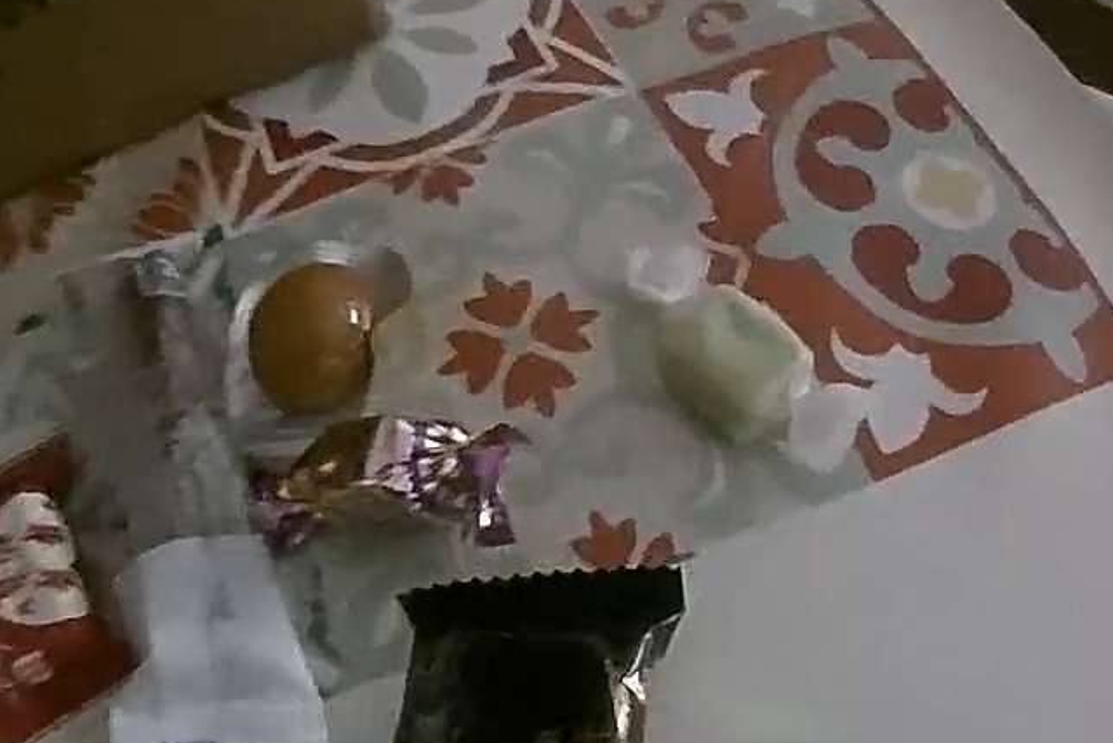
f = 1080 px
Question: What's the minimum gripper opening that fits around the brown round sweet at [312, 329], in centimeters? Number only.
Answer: 2.2

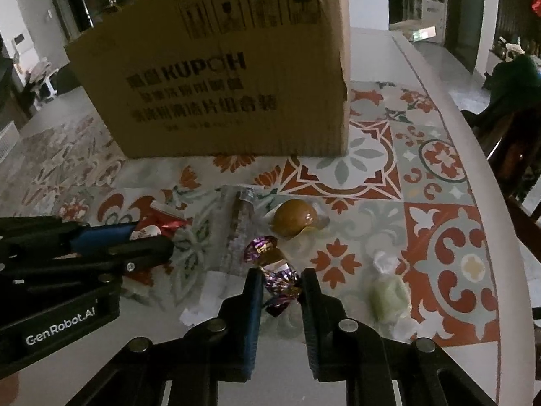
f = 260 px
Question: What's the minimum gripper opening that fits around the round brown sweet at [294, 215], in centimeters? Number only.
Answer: 2.7

